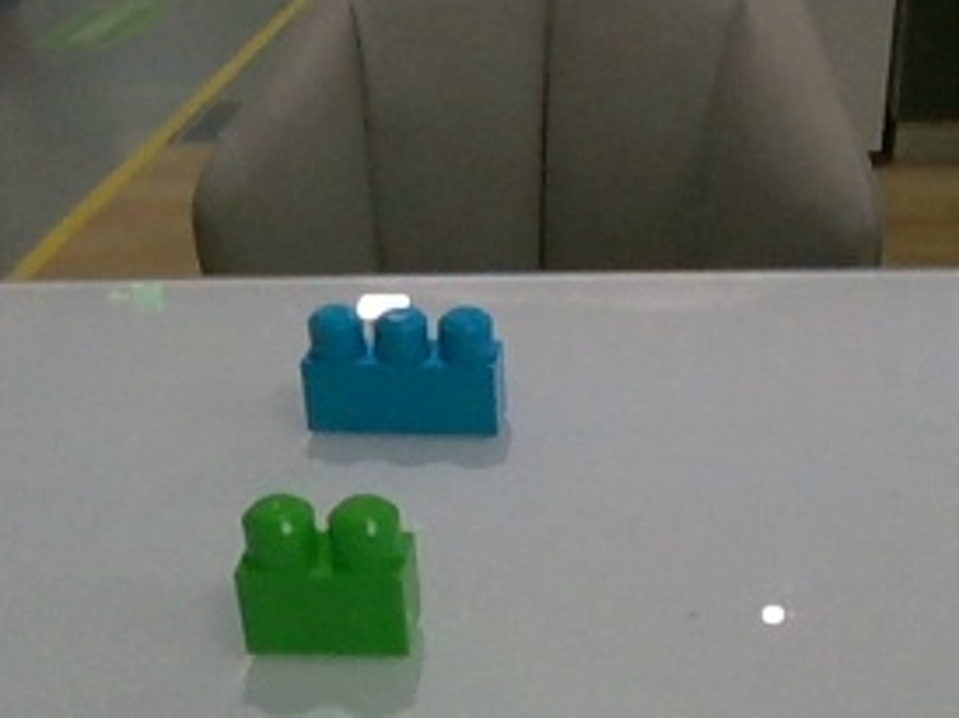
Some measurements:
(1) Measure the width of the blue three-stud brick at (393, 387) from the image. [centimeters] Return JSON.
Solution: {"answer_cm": 6.2}
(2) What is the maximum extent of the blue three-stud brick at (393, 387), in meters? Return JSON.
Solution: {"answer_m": 0.099}
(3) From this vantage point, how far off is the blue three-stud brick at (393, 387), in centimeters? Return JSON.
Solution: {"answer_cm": 68.4}
